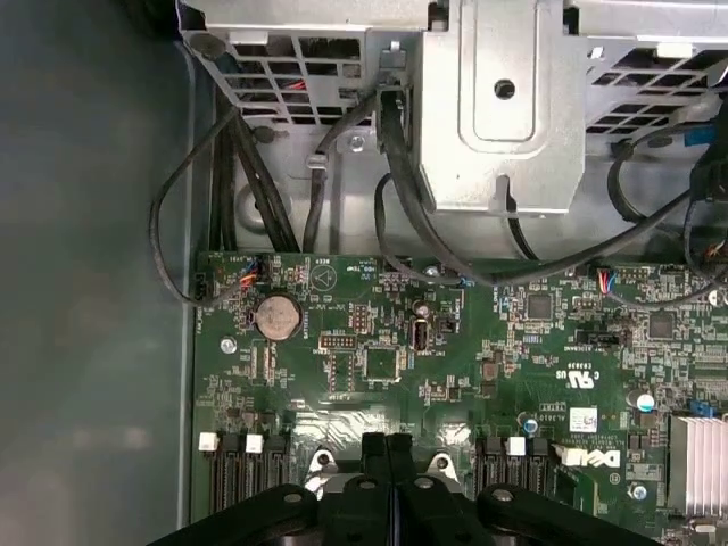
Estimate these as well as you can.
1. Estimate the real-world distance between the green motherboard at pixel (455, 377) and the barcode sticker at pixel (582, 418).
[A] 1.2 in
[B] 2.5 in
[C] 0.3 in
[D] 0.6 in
[B] 2.5 in
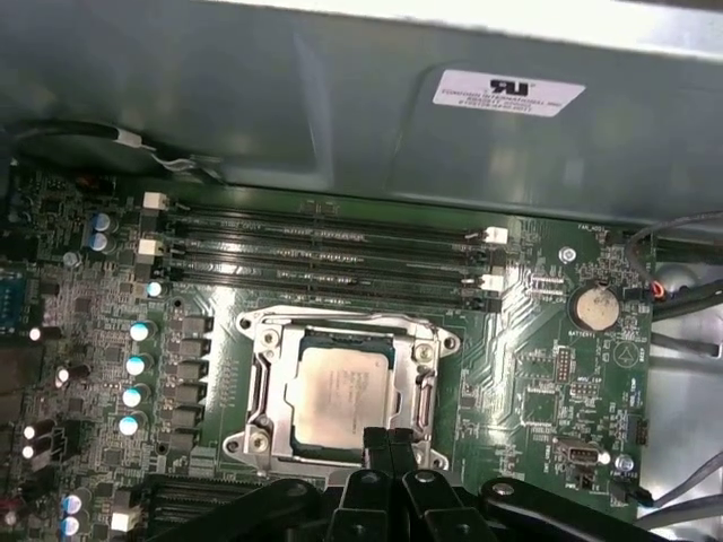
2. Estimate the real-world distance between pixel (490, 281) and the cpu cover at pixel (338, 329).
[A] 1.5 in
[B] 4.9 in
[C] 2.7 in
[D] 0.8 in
[C] 2.7 in
